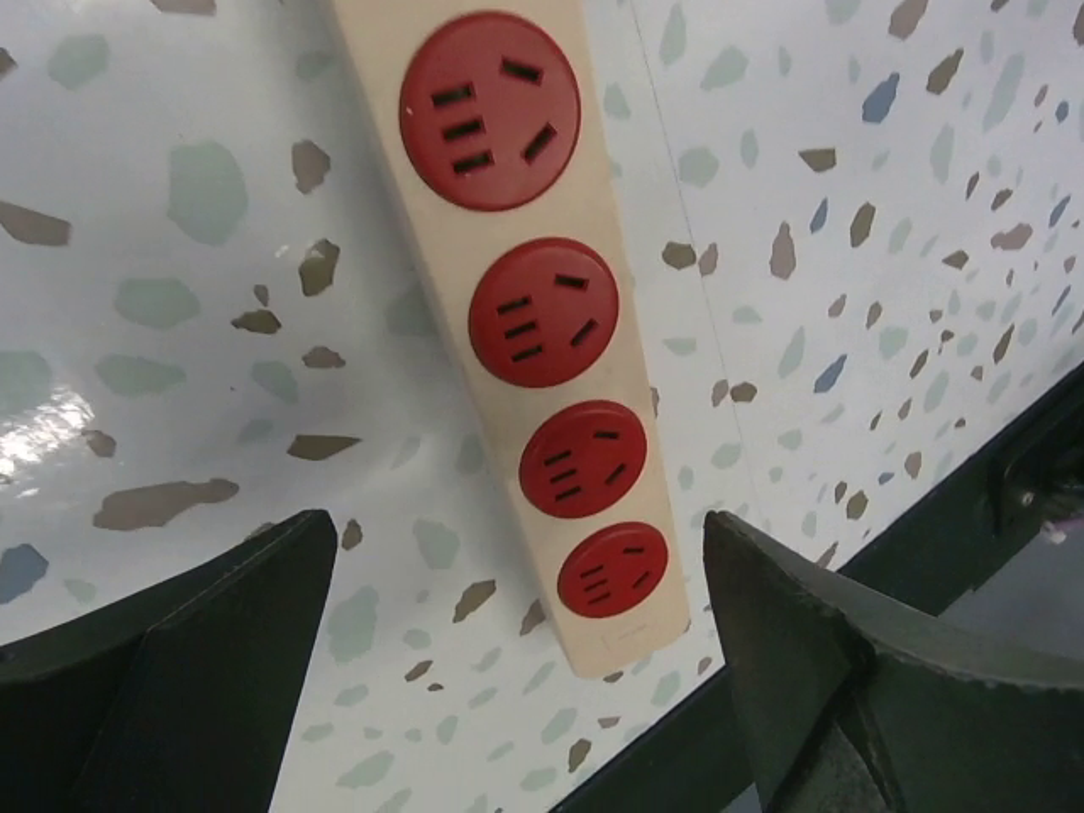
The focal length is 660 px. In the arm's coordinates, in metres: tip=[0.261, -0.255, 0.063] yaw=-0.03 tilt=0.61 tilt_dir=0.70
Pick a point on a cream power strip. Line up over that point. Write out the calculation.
Cream power strip: at (476, 94)
Going straight down, the gripper lands at: (437, 426)
Gap right in the picture ~ 0.000 m
Gap up in the picture ~ 0.086 m
Picture right, in the arm's axes = (cos(yaw), sin(yaw)) = (cos(-0.03), sin(-0.03)) = (1.000, -0.030)
Picture up, in the arm's axes = (-sin(yaw), cos(yaw)) = (0.030, 1.000)
Move = gap right * picture right + gap up * picture up = 0.000 * (1.000, -0.030) + 0.086 * (0.030, 1.000) = (0.003, 0.086) m
New position = tip + move = (0.261, -0.255) + (0.003, 0.086) = (0.264, -0.169) m
Length of the move = sqrt(0.003**2 + 0.086**2) = 0.086 m
Lined up already (within 0.02 m)? 0.086 >= 0.02, so no
